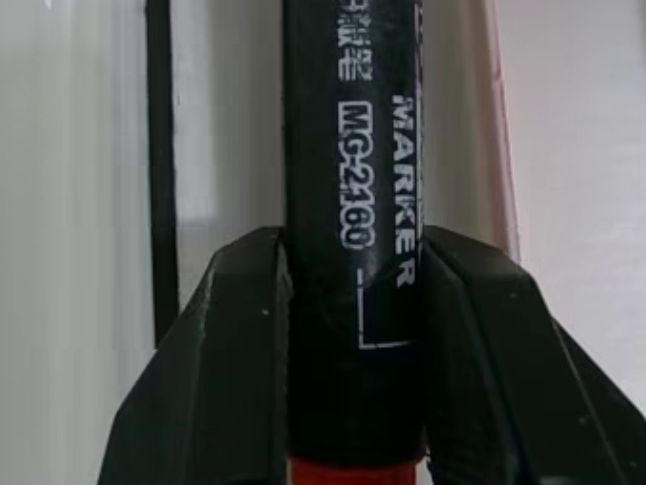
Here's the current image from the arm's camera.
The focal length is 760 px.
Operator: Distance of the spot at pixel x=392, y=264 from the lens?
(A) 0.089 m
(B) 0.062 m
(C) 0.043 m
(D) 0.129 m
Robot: (A)
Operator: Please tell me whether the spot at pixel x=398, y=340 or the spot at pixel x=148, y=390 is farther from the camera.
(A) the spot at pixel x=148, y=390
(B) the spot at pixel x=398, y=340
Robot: (B)
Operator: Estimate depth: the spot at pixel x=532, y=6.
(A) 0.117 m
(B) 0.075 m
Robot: (A)
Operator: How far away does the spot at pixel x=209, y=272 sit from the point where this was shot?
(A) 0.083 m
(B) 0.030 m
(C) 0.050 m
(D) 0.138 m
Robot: (A)
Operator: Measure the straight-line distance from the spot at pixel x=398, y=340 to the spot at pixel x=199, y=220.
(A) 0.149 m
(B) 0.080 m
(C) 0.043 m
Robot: (C)
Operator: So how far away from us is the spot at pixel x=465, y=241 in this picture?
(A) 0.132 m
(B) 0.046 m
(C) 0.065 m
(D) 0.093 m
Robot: (D)
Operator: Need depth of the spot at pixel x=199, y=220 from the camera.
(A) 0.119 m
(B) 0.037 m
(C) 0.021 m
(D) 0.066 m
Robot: (A)
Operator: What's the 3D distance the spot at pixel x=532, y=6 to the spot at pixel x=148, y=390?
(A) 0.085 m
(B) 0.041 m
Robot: (A)
